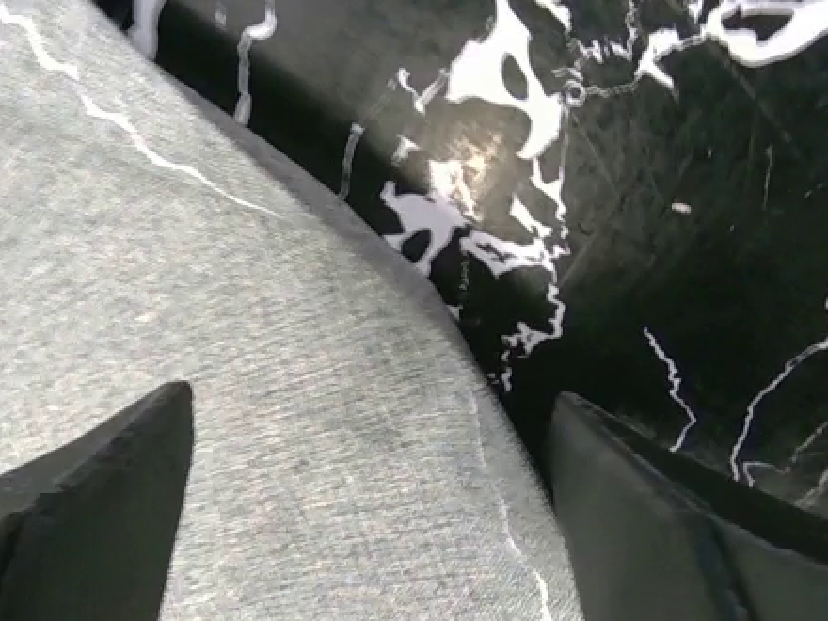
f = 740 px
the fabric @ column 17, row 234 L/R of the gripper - Left
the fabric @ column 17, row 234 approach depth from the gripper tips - 3.5 in
